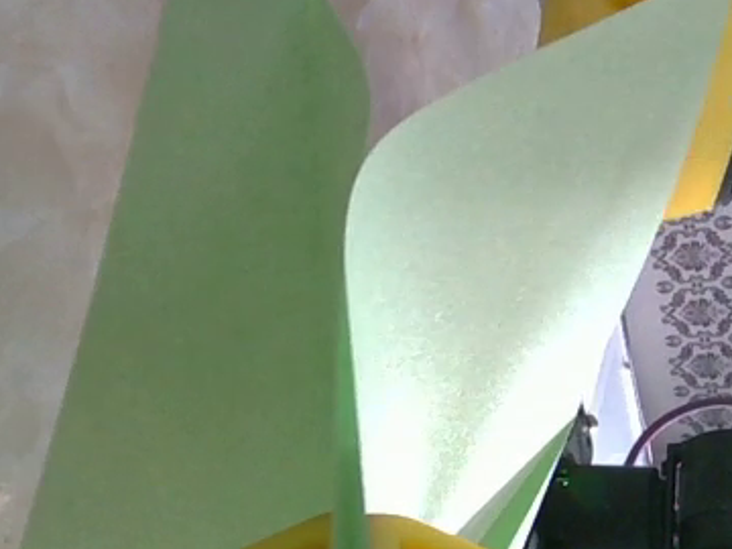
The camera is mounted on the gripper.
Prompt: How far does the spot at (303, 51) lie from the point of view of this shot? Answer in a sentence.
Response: The spot at (303, 51) appears at a camera distance of 10.4 in.

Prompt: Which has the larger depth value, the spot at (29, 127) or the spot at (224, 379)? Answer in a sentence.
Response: Depth comparison of the spot at (29, 127) and the spot at (224, 379): the farther is the spot at (224, 379).

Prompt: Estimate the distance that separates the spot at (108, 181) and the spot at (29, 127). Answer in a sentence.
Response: The Euclidean distance from the spot at (108, 181) to the spot at (29, 127) measures 1.0 in.

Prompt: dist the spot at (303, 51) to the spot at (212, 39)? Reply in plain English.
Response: Straight-line distance, the spot at (303, 51) to the spot at (212, 39): 1.6 in.

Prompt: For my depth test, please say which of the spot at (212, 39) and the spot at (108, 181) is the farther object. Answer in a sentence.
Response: From the camera's viewpoint, the farther of the spot at (212, 39) and the spot at (108, 181) is the spot at (212, 39).

